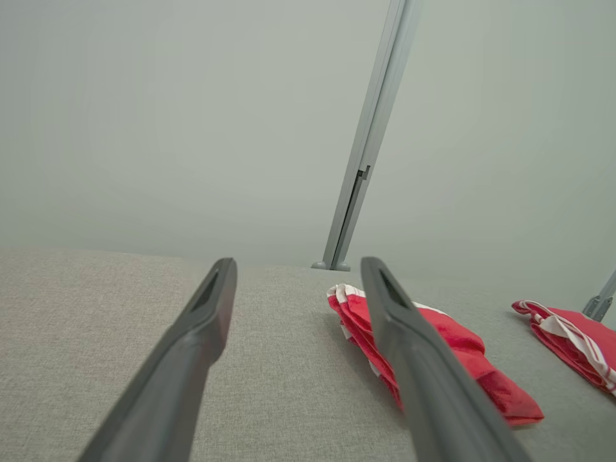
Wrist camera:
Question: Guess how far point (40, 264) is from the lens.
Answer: 375 millimeters.

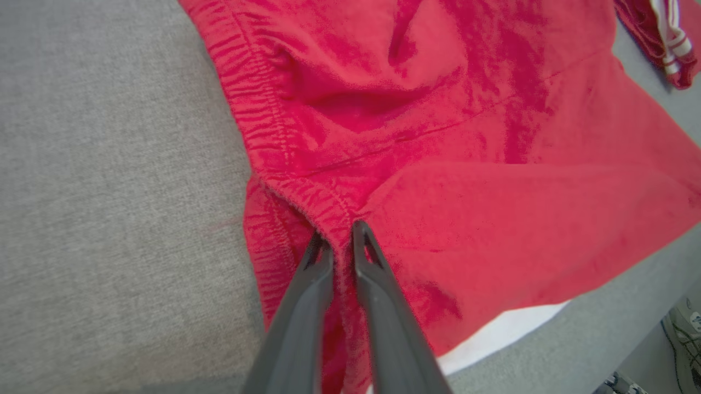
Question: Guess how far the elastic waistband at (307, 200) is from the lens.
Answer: 103 millimeters.

